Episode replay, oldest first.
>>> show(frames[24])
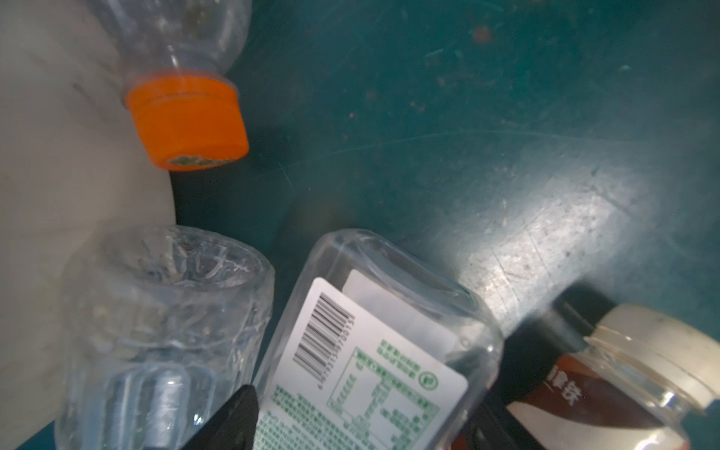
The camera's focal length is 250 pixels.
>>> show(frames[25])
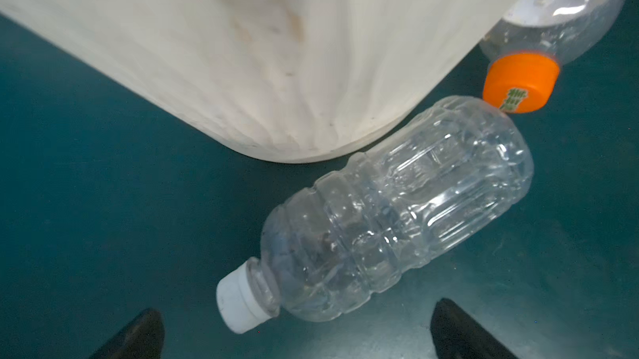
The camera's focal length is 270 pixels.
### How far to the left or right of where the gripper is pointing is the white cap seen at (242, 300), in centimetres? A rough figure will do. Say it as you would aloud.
left two centimetres

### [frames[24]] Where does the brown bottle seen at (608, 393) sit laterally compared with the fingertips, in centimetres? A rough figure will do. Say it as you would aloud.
right nine centimetres

